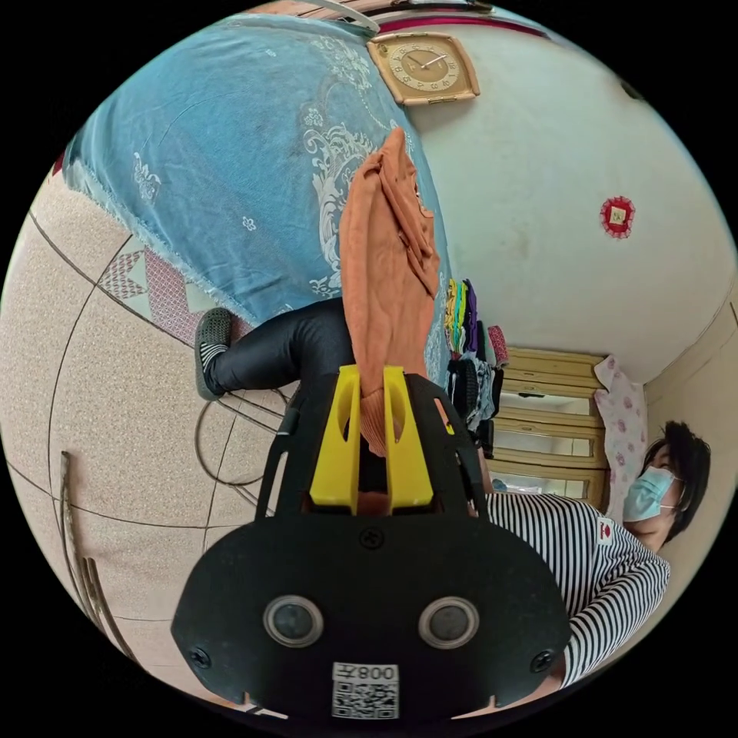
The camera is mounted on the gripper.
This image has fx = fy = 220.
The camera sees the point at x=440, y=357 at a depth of 1388 mm.
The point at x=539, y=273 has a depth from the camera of 1292 mm.
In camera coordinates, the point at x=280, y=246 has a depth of 293 mm.
